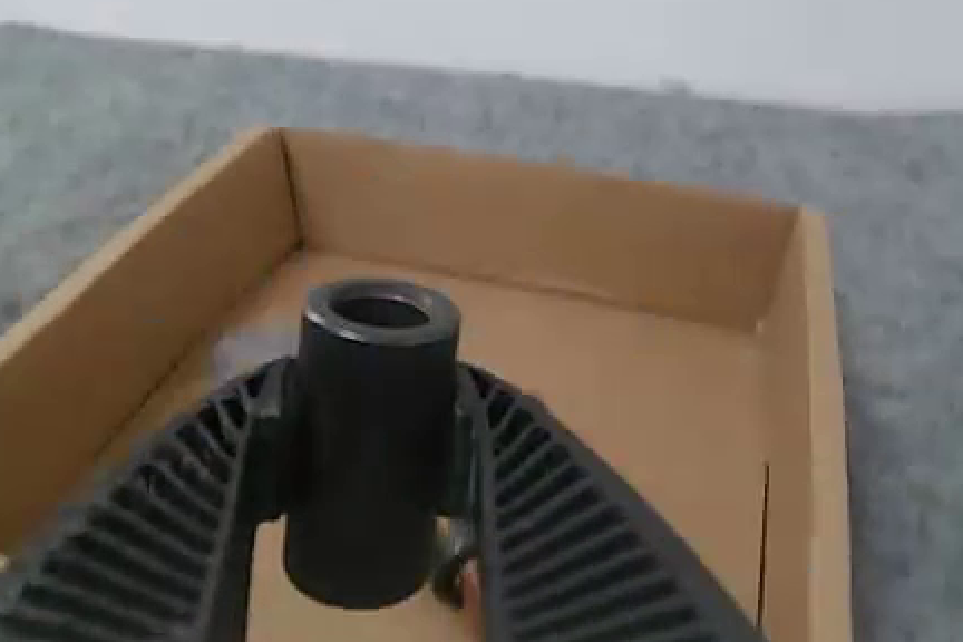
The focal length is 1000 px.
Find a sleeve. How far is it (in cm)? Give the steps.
Position in the image: (373, 431)
Opposite edges: (358, 606), (383, 279)
Span in pixels = √((383 - 358)² + (606 - 279)²) = 328 px
Physical span ≈ 3.7 cm
Distance = focal length × physical span / span in pixels = 1000 × 3.7 / 328 = 11.3 cm
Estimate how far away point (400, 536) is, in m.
0.11
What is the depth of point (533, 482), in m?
0.10
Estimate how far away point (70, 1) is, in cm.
44.9
